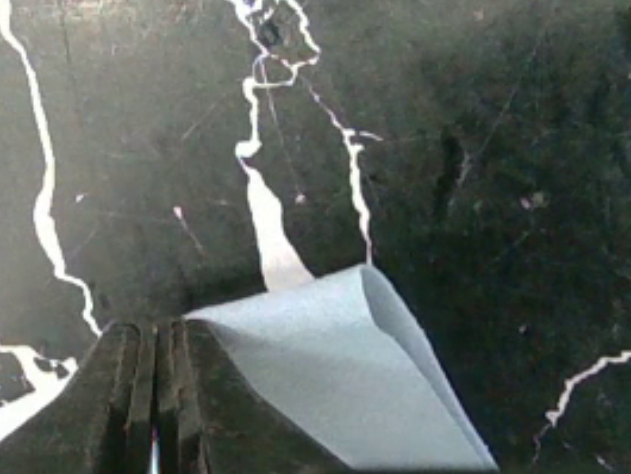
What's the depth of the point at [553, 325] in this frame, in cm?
12.6 cm.
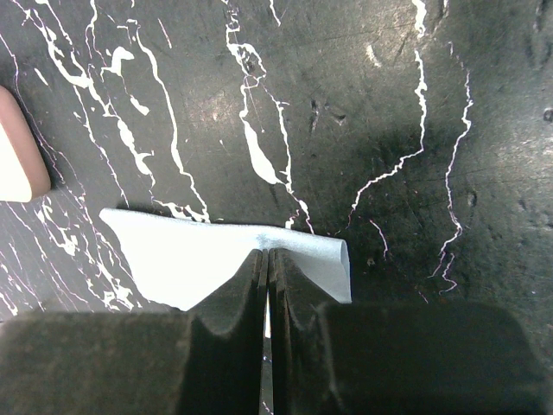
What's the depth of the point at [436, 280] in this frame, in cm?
12.4 cm.
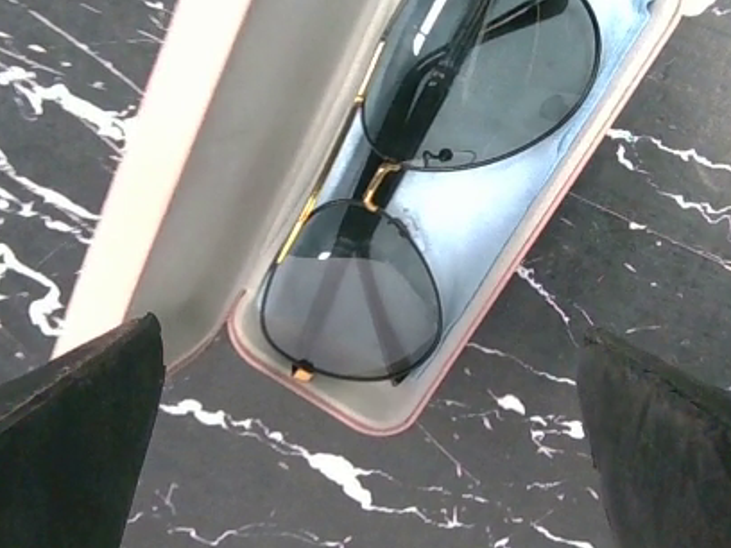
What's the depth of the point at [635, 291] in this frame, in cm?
20.8 cm.
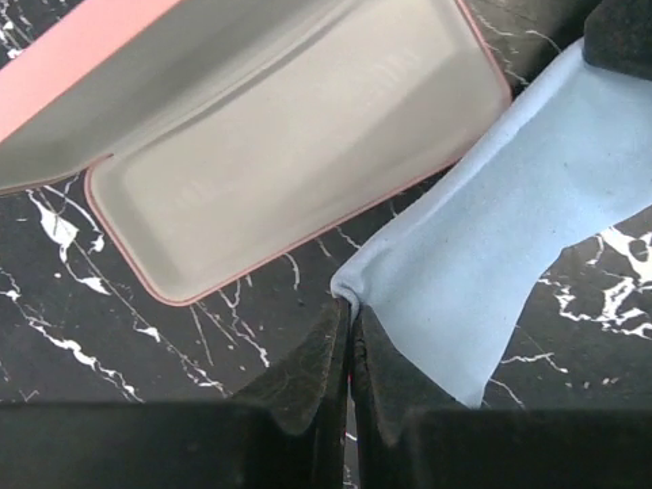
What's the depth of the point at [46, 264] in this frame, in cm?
25.2 cm.
